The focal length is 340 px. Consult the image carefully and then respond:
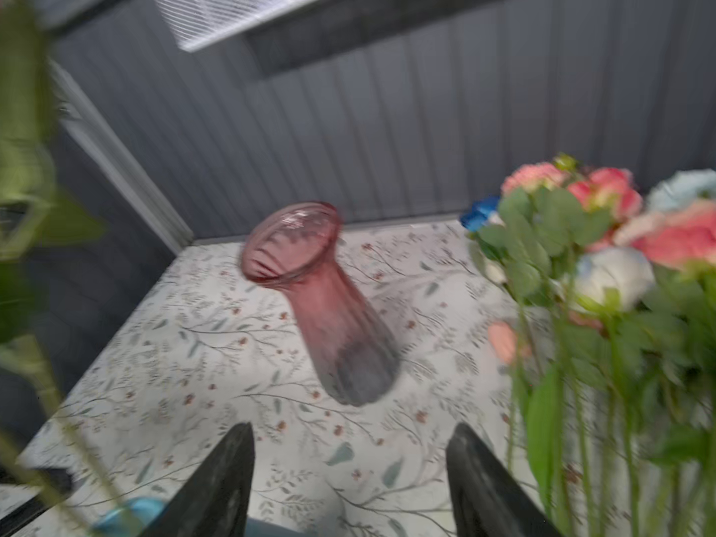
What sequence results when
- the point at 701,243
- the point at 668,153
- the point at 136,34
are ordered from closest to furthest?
the point at 701,243 → the point at 668,153 → the point at 136,34

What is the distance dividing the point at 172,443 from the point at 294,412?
0.588ft

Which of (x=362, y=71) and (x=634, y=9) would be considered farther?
(x=362, y=71)

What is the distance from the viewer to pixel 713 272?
0.928 feet

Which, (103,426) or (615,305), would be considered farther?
(103,426)

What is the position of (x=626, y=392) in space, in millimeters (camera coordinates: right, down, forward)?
(223, 96, 288)

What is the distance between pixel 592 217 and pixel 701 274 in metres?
0.10

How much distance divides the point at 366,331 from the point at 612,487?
0.24 meters

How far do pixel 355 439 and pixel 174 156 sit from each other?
0.63 m

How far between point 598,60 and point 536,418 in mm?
389

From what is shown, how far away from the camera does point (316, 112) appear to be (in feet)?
1.75

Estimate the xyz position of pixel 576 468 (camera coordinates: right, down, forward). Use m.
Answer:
(0.190, 0.163, 0.304)

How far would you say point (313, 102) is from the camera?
0.52m

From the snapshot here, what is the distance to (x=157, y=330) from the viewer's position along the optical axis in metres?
0.63

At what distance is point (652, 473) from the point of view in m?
0.29

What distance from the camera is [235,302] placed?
2.007 feet

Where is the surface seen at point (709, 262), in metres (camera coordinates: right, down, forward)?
(0.290, -0.006, 0.283)

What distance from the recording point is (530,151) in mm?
491

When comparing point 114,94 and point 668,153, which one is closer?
point 668,153

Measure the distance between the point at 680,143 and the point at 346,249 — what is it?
19.21 inches

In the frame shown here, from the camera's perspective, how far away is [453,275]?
1.599ft

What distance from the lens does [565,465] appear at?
308 millimetres

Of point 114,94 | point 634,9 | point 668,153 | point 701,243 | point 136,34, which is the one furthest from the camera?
point 114,94
